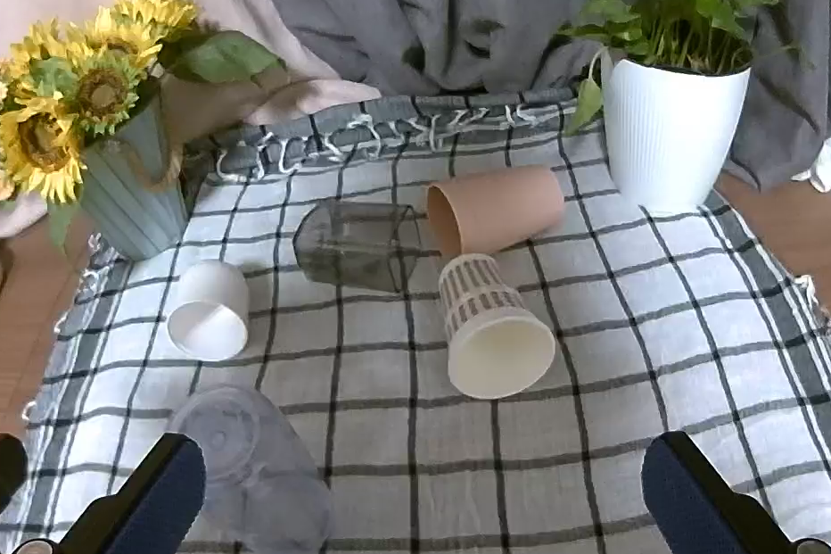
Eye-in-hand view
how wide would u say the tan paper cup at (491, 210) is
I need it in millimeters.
approx. 64 mm
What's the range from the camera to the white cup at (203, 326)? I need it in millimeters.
approx. 411 mm
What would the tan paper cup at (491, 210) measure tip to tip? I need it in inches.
approx. 4.7 in
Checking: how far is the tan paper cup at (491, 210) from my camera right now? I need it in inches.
approx. 17.3 in
